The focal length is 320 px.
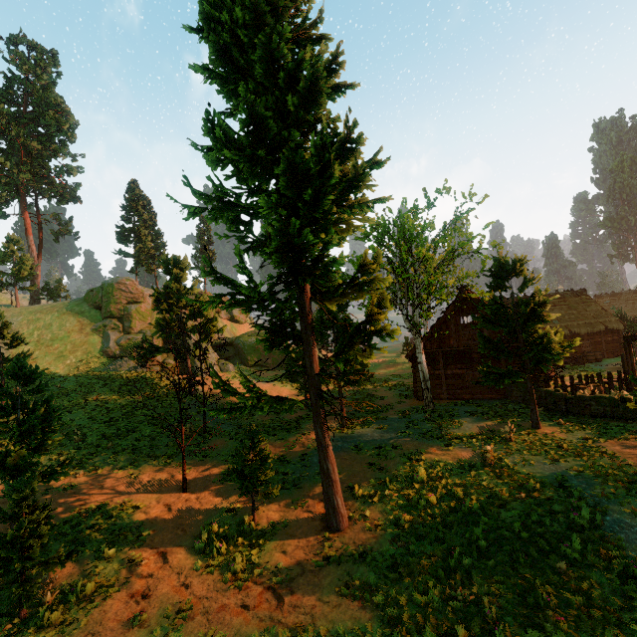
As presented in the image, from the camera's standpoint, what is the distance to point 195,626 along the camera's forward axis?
8117mm

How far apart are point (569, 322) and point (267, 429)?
3458 centimetres

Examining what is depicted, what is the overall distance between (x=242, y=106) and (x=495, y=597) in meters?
14.0

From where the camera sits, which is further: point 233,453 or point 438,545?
point 233,453

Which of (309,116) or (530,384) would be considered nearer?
(309,116)

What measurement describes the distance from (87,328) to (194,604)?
34.3 meters

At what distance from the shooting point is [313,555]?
10242 millimetres

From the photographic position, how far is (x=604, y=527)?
8891mm

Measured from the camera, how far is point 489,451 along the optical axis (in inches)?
509

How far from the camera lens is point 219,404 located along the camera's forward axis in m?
25.8

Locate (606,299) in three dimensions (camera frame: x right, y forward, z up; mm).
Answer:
(50069, 55344, 3373)

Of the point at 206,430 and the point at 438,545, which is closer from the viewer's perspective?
the point at 438,545

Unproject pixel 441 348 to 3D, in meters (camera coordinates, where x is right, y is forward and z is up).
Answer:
(9.05, 23.45, -2.24)

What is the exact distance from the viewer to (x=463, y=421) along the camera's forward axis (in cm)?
1791

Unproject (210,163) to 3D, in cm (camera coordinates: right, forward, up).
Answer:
(-356, 1049, 510)

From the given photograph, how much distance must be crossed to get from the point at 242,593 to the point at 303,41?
18.8 metres

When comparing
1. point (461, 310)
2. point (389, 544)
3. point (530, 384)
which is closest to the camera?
point (389, 544)

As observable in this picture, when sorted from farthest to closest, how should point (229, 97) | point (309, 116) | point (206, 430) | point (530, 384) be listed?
point (206, 430)
point (530, 384)
point (229, 97)
point (309, 116)

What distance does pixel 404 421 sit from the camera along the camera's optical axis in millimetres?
19078

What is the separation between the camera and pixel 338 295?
12.5 metres

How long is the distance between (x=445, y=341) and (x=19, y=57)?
74224 mm

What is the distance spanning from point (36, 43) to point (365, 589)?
79.5 metres

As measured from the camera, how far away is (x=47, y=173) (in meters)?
49.2
